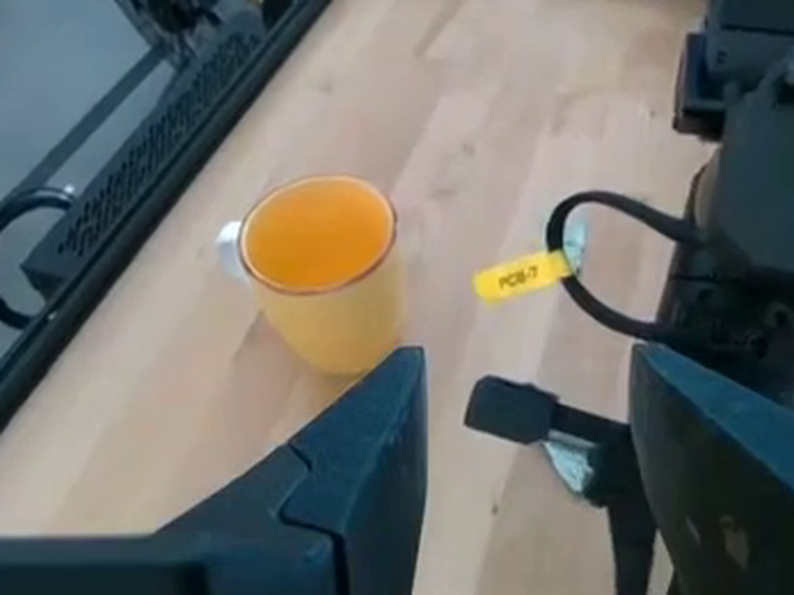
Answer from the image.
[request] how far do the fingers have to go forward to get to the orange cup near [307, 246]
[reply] The orange cup near [307, 246]: 30.6 centimeters.
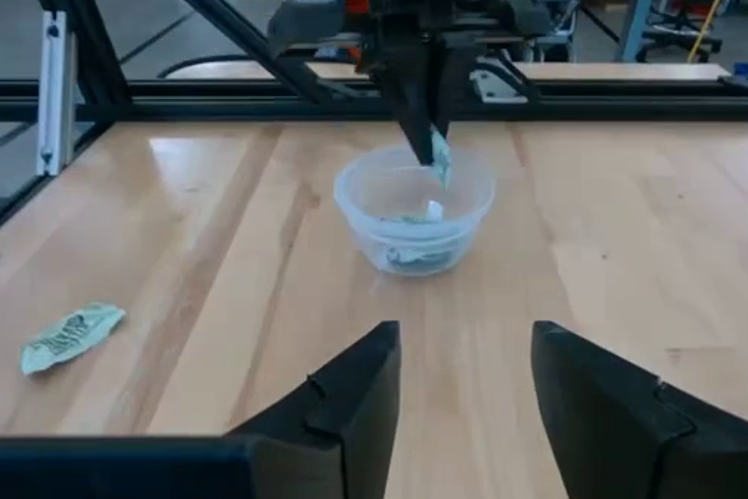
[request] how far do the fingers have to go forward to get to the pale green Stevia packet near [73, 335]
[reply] The pale green Stevia packet near [73, 335]: 14.4 centimeters.
